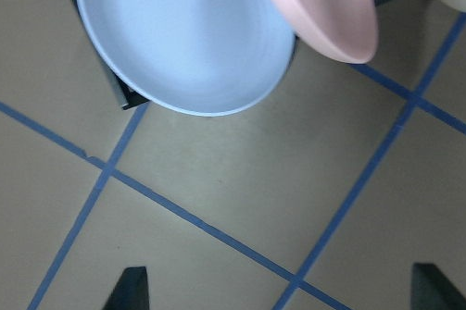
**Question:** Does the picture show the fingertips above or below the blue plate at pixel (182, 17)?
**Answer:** below

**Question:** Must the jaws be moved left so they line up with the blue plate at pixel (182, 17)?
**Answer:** yes

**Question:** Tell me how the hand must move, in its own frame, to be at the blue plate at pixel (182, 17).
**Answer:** left 0.072 m / up 0.126 m / forward 0.259 m

